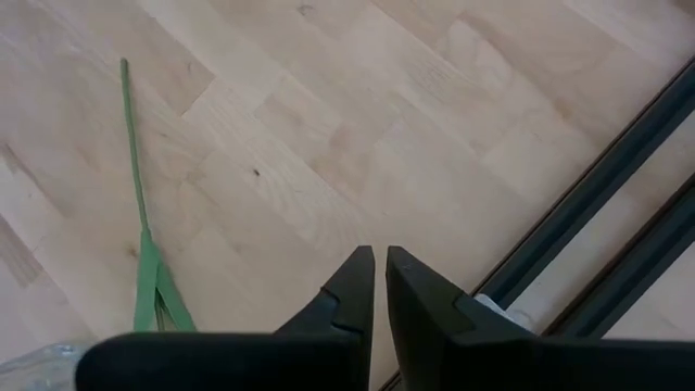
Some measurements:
Say the depth of the lone green stem at pixel [140, 203]. -> 30.7cm
Camera distance of the spot at pixel [675, 227]? -> 22.8cm
what depth is the spot at pixel [253, 76] at -> 30.8cm
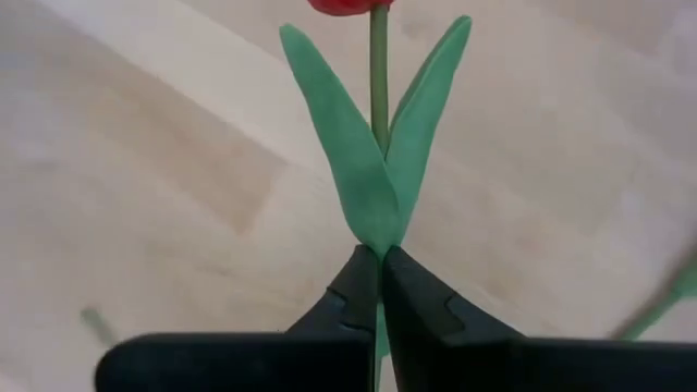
Say the depth of the spot at pixel [614, 269]. -> 16.5cm
Camera distance of the spot at pixel [554, 309]? -> 16.7cm
what depth is the spot at pixel [504, 283] at -> 17.1cm
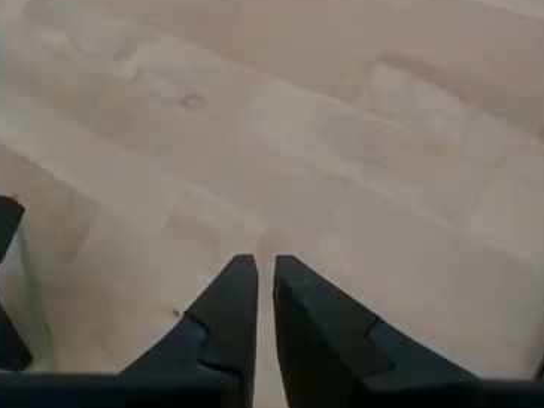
Say the depth of the spot at pixel [336, 104]. -> 32.1cm
Camera distance of the spot at pixel [340, 301]? -> 8.2cm
what depth is the spot at pixel [419, 250] at -> 29.0cm
